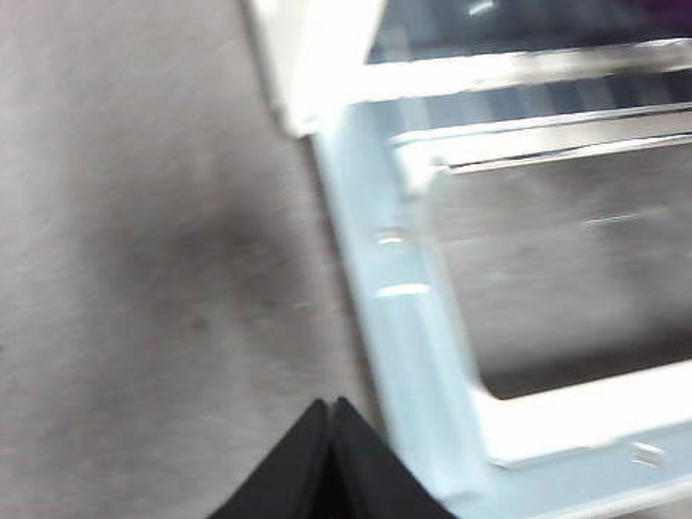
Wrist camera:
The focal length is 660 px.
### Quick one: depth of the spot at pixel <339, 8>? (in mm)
206

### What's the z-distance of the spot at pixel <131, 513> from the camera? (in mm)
235

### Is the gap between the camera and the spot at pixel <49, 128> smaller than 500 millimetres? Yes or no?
yes

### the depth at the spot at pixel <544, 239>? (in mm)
310

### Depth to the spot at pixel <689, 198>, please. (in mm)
335

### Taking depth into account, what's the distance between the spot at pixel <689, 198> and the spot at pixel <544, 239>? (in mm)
85

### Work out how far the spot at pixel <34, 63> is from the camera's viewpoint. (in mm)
293

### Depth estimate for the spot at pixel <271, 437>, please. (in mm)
254

